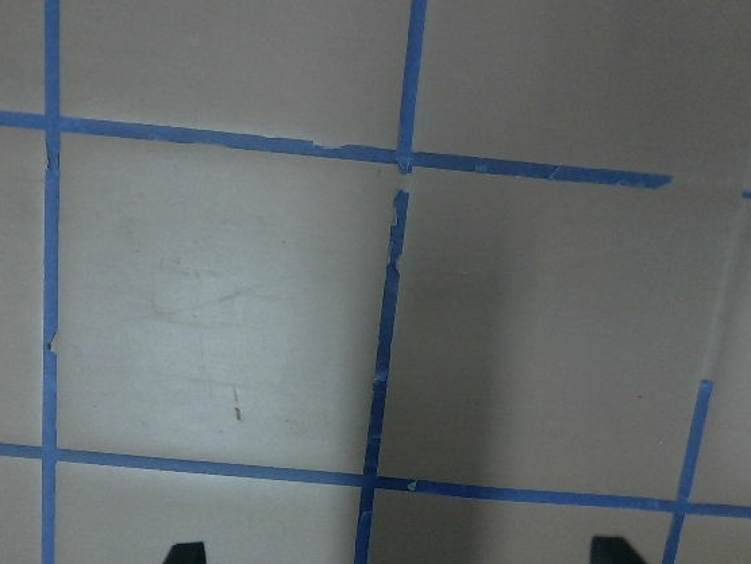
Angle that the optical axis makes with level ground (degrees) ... 82°
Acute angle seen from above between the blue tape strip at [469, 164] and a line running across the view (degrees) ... 5°
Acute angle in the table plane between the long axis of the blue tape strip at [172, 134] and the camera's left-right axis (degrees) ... 6°
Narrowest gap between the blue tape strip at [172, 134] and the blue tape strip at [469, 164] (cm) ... 1.3cm
